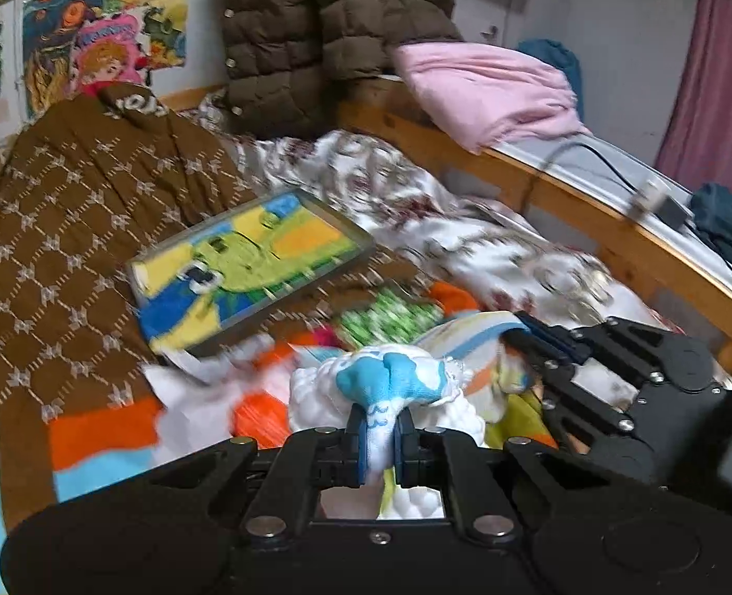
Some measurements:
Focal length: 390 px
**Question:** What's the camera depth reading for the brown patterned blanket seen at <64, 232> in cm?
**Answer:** about 52.3 centimeters

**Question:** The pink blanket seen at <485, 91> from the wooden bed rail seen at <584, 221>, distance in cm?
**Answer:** about 30.7 centimeters

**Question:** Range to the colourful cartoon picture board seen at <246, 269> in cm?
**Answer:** about 61.9 centimeters

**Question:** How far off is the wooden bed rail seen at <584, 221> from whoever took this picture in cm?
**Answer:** about 53.9 centimeters

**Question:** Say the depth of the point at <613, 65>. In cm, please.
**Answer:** about 205.5 centimeters

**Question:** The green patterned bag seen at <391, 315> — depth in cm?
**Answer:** about 49.5 centimeters

